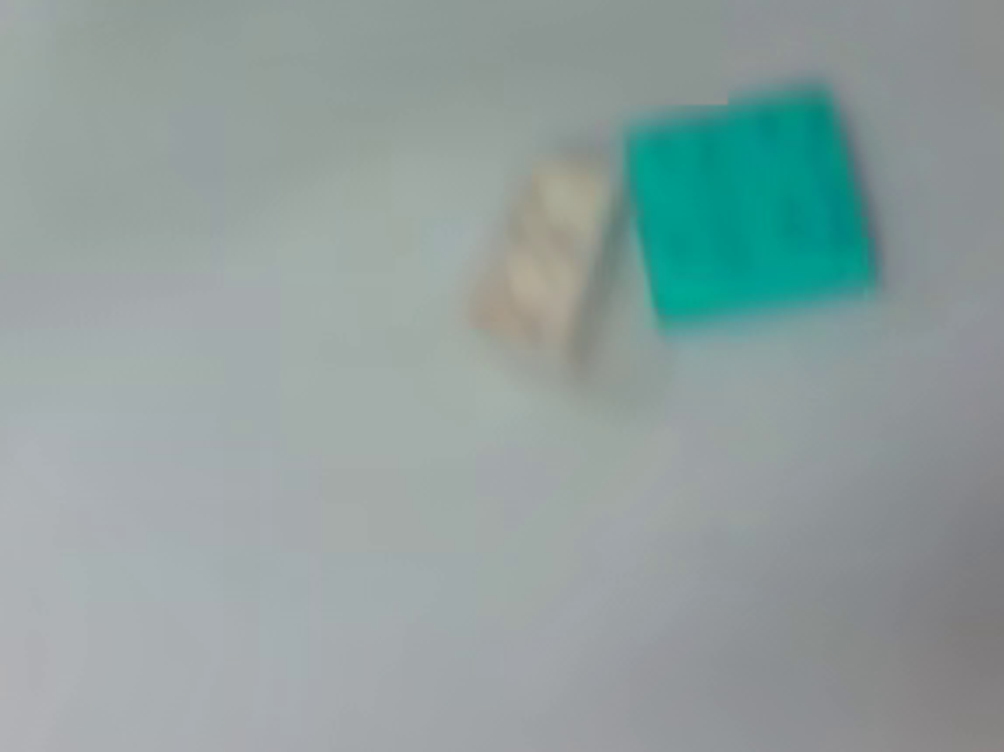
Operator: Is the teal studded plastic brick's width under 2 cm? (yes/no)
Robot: No
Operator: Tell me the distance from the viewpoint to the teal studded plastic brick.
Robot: Approx. 31.3 cm
